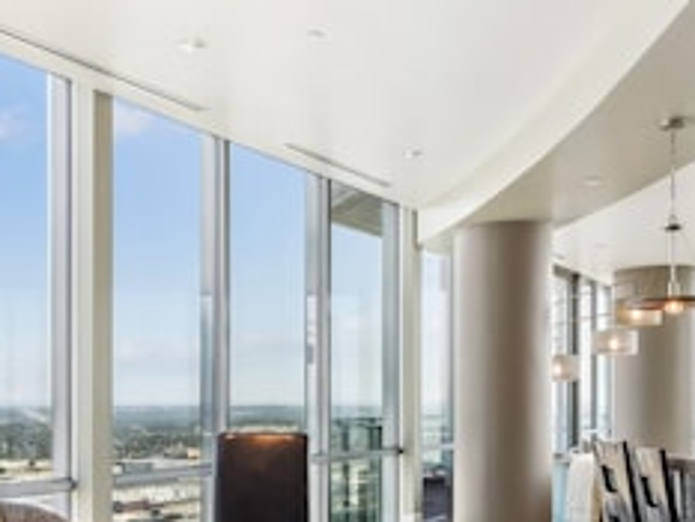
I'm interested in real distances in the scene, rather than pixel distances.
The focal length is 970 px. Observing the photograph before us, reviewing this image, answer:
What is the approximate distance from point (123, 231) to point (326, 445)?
286 centimetres

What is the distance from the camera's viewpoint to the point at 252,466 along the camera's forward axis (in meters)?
5.28

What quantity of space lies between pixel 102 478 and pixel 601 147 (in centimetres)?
335

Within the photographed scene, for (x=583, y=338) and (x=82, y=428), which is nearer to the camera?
(x=82, y=428)

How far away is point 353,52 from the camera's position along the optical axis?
513cm

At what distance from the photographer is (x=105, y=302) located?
5.57 meters

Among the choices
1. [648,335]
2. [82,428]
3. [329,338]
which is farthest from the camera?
[648,335]

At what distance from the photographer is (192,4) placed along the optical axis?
4.47 m

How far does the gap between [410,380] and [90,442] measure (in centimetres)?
437

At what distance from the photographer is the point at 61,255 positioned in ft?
18.2

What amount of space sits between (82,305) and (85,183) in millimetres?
711

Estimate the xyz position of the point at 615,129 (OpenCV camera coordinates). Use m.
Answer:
(1.33, -0.64, 5.44)

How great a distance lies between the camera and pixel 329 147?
716 cm

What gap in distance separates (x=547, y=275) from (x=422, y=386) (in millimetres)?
1709

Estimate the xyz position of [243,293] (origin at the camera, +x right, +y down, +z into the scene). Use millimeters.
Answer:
(-778, 248, 7138)

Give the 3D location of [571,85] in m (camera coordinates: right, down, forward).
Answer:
(1.14, -0.90, 5.63)

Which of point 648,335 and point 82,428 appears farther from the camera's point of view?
point 648,335

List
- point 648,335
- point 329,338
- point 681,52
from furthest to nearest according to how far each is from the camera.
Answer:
point 648,335 > point 329,338 > point 681,52

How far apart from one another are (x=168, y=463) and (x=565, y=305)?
724 centimetres

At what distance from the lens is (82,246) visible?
555cm

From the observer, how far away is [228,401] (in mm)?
6853

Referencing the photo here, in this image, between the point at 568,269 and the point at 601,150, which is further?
the point at 568,269

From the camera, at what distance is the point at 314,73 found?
5451mm
